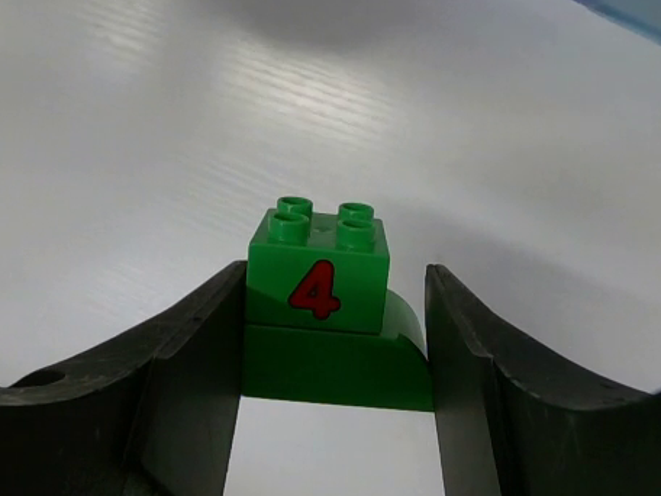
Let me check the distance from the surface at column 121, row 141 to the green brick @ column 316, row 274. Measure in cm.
About 20.2cm, straight-line.
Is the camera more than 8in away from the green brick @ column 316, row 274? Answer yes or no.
No
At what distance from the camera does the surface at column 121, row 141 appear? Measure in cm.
I'd estimate 28.9cm.
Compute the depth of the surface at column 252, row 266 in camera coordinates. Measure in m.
0.127m.
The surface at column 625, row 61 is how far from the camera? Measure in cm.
The surface at column 625, row 61 sits about 24.6cm away.
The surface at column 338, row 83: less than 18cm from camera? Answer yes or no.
No
